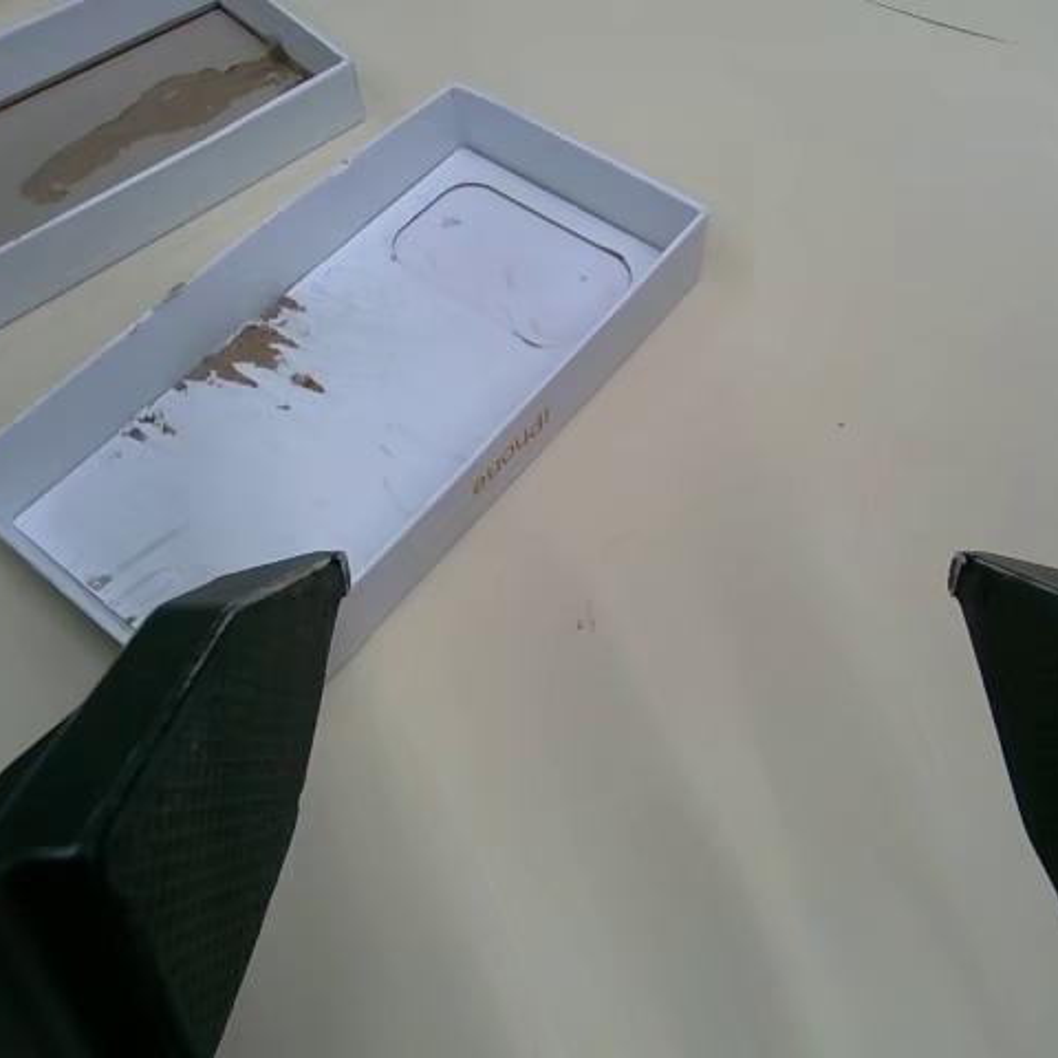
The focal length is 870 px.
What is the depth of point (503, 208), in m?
0.27
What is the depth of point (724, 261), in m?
0.26
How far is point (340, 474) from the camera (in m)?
0.22
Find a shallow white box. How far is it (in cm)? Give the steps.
Position in the image: (351, 384)
Opposite edges: (97, 621), (553, 132)
Span in pixels = √((553 − 97)² + (621 − 132)²) = 669 px
Physical span ≈ 17.8 cm
Distance from the camera = focal length × physical span / span in pixels = 870 × 17.8 / 669 = 23.1 cm
